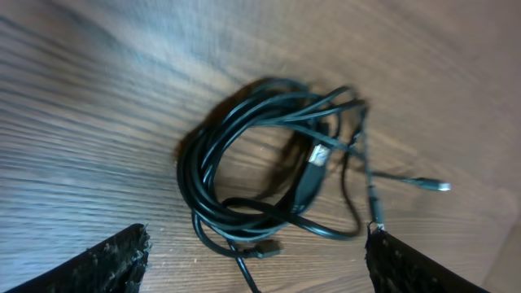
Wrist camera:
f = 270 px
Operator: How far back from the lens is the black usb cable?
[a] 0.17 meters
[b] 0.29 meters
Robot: [a] 0.17 meters
